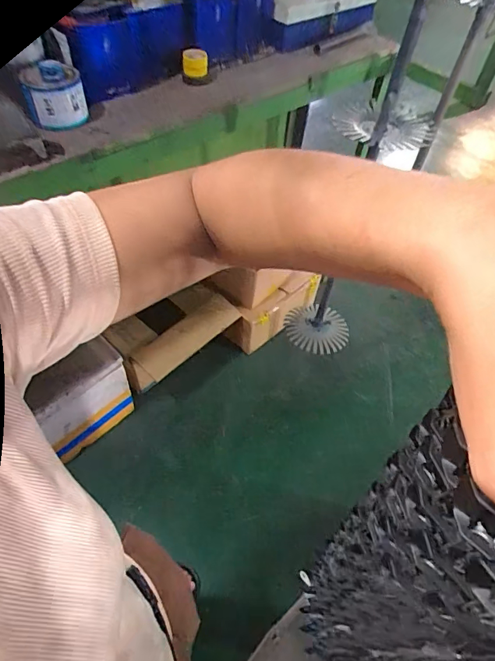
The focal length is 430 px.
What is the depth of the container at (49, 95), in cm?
79.3
